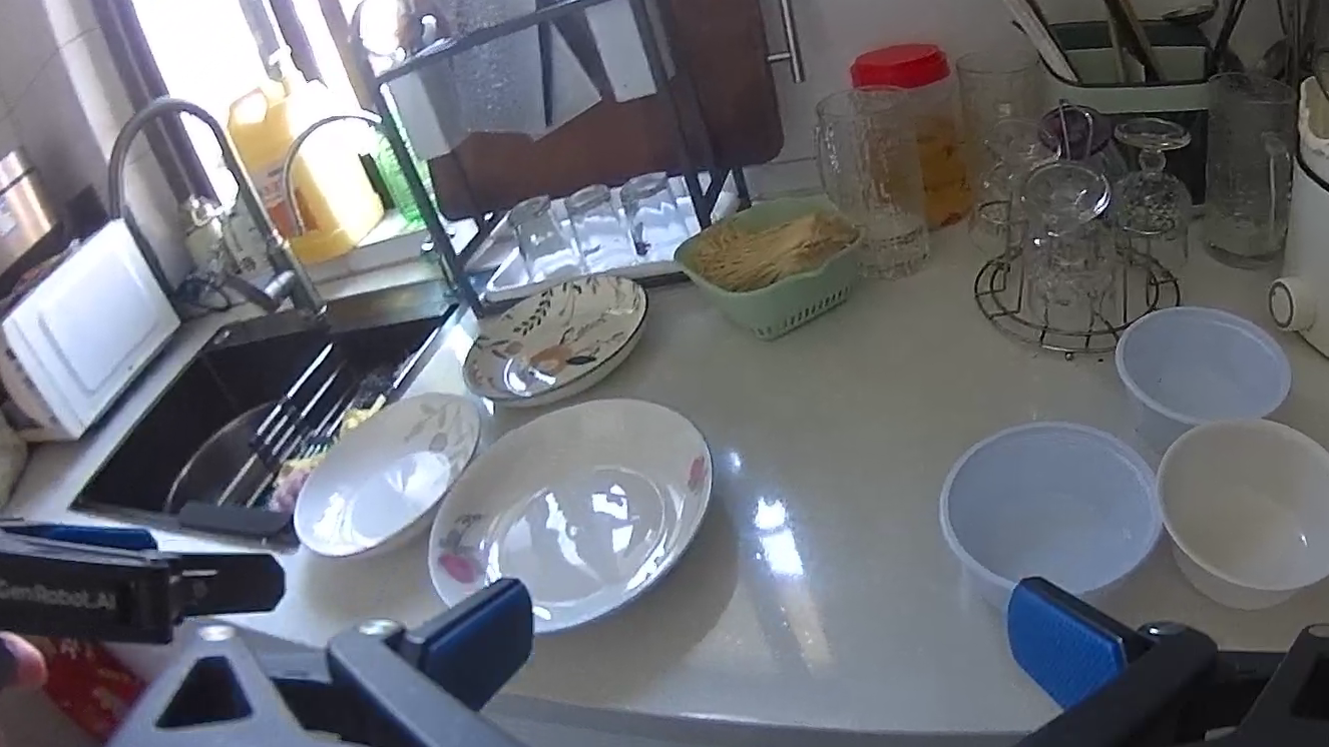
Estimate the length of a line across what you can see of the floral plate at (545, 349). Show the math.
Real span ~ 18.4 cm
Edges: (468, 388), (645, 299)
Apparent span = sqrt((645 - 468)**2 + (388 - 299)**2) = 198 px
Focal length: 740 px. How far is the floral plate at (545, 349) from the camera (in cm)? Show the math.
Distance = focal length * real span / apparent span = 740 * 18.4 / 198 = 68.8 cm
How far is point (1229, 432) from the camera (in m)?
0.360
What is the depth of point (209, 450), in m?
0.994
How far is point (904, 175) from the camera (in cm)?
59.1
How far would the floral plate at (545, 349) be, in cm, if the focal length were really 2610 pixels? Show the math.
Distance = focal length * real span / apparent span = 2610 * 18.4 / 198 = 242.5 cm
